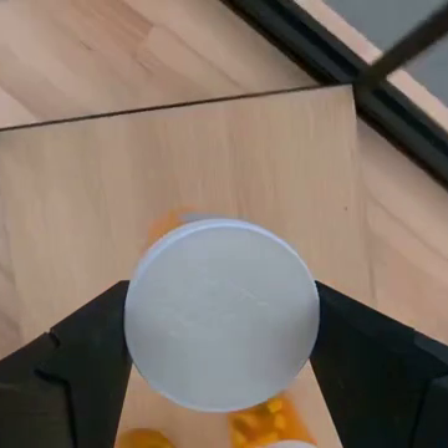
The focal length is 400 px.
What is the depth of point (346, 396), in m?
0.082
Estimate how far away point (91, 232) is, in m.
0.222
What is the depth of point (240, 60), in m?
0.262
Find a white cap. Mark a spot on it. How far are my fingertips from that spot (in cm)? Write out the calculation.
Where the fingertips would meet: at (222, 295), depth ≈ 10.9 cm
White cap: at (222, 312), depth ≈ 9.2 cm
Ahead = object depth - fingertip depth = 9.2 - 10.9 = -1.7 cm
Right of the fingertips ≈ -0.2 cm
Down from the fingertips ≈ 0.1 cm
Straight-line distance = sqrt(ahead^2 + right^2 + down^2) = sqrt((-1.7)^2 + (-0.2)^2 + 0.1^2) = 1.7 cm
